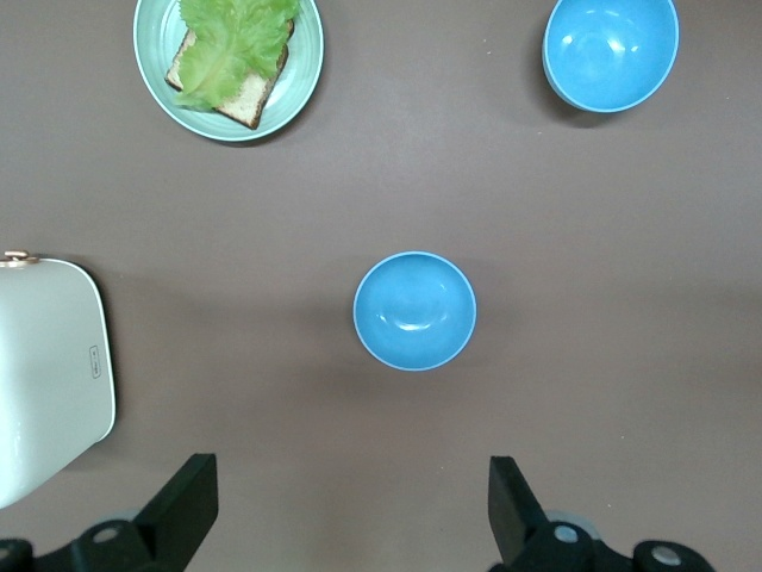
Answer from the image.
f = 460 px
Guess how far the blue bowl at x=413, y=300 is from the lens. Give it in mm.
Around 553 mm.
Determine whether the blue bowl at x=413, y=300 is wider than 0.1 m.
yes
